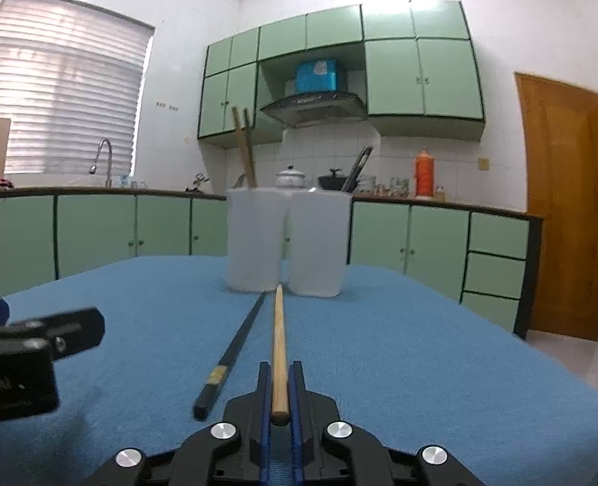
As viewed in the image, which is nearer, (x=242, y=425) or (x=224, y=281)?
(x=242, y=425)

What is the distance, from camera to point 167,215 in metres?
1.755

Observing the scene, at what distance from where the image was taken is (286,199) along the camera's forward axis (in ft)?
1.166

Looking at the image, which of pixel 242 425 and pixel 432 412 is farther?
pixel 432 412

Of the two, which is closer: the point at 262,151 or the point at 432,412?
the point at 432,412

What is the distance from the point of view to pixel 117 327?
207mm

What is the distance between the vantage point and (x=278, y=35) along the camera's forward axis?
2190 mm

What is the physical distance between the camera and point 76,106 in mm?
1551

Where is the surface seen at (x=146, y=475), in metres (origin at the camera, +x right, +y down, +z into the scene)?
(-0.036, 0.054, 0.051)

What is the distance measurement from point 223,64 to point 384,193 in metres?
1.893

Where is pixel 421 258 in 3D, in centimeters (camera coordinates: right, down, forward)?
(72.1, 7.4, 171.1)

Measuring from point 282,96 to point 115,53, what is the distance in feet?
5.063

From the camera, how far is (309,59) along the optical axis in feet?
7.367

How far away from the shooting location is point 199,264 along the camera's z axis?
1.792ft

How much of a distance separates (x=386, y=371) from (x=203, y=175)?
2.672 metres

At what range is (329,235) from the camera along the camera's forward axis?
354 mm

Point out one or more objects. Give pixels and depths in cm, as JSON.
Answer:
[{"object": "blue tablecloth", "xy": [429, 361], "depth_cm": 18.2}, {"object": "wooden chopstick", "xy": [277, 331], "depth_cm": 18.1}]

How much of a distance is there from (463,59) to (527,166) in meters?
0.905
